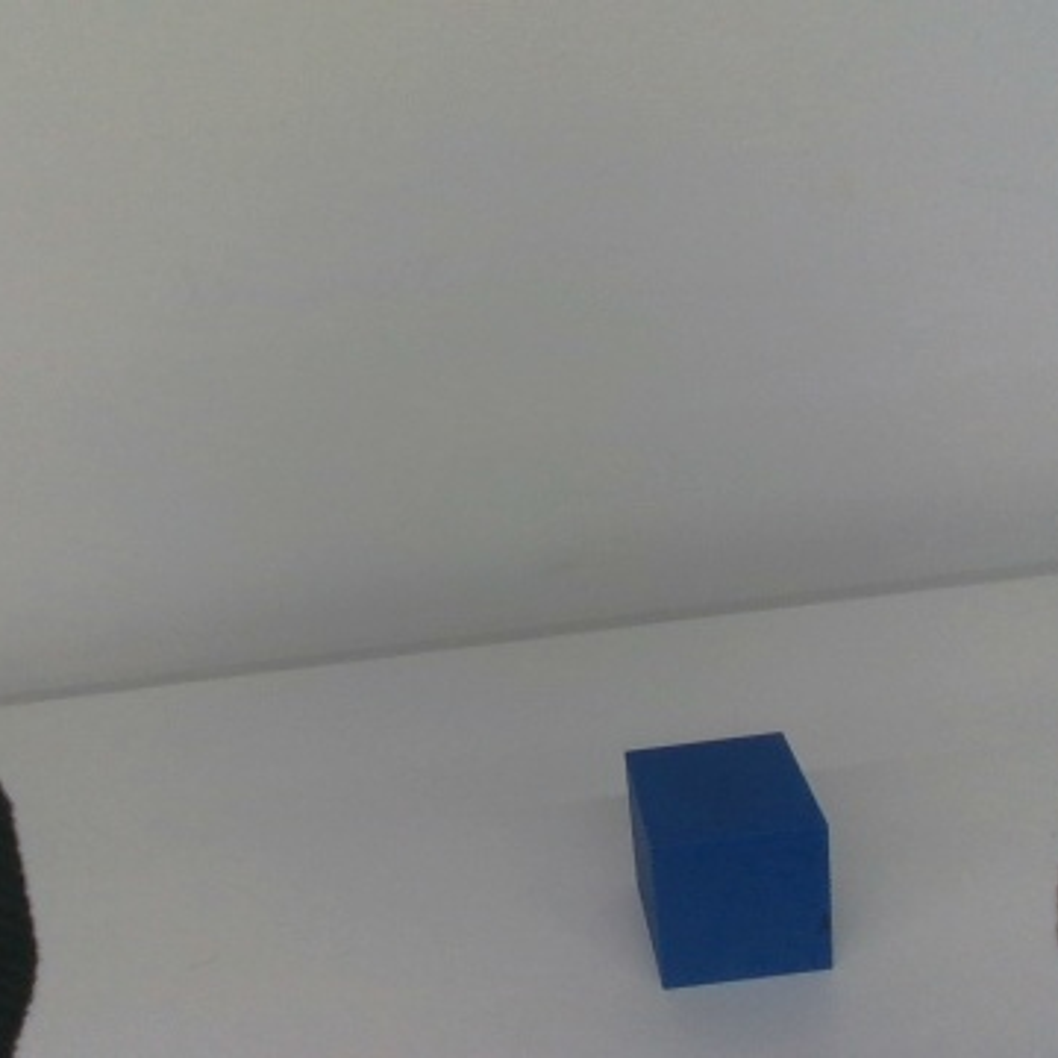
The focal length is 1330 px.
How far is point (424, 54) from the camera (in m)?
0.543
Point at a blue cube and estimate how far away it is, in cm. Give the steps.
Pixel: (721, 806)
Endpoints: (718, 743), (747, 976)
Size in the image = sqrt((747 - 718)^2 + (976 - 743)^2) = 235 px
True size: about 6.8 cm
Depth = focal length * true size / size in the image = 1330 * 6.8 / 235 = 38.5 cm
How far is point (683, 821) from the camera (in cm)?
37.8
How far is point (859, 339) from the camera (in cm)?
60.2
